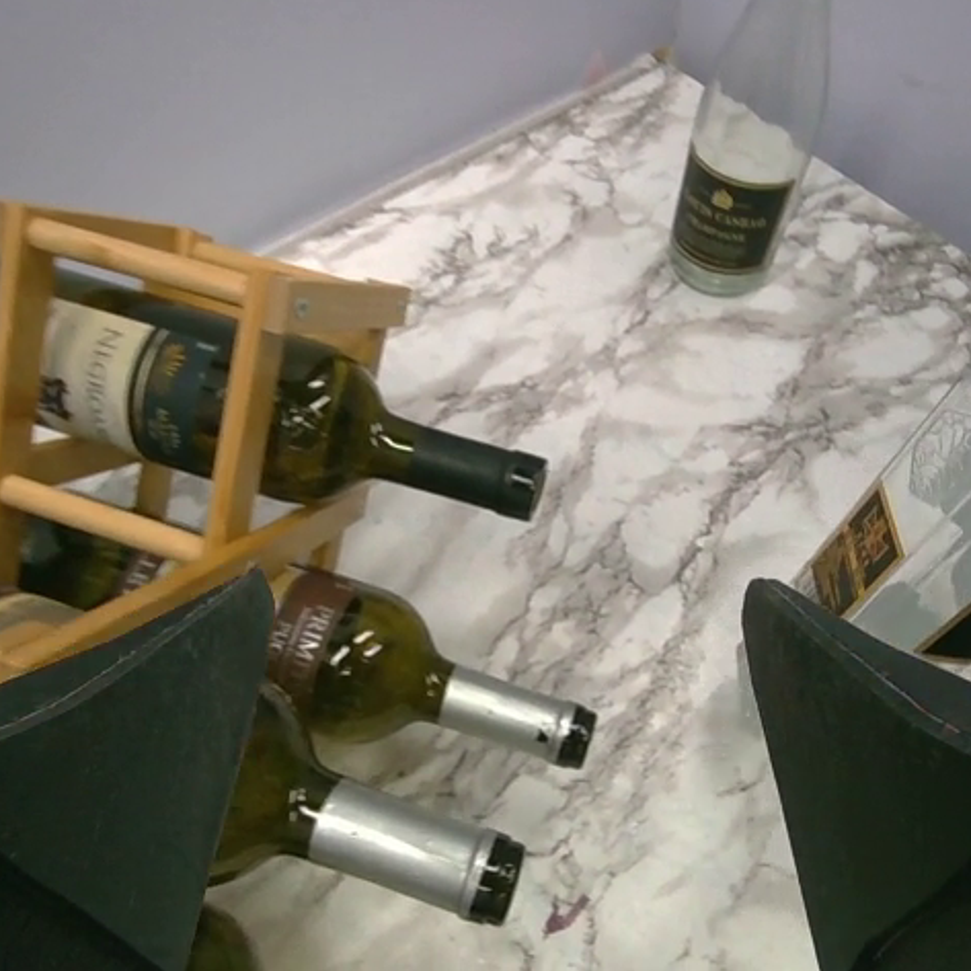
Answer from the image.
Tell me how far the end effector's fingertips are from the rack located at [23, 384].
0.277 m
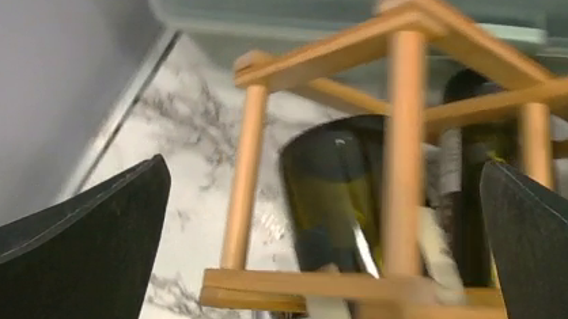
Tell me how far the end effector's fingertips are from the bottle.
0.090 m
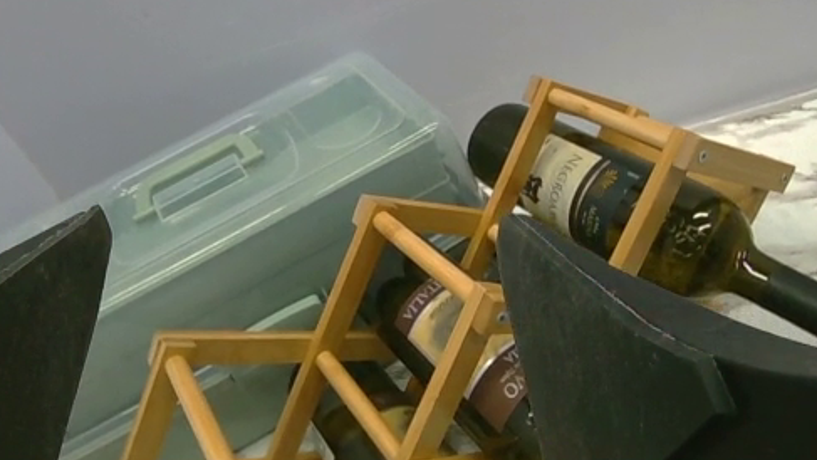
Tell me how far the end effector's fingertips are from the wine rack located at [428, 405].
0.239 m
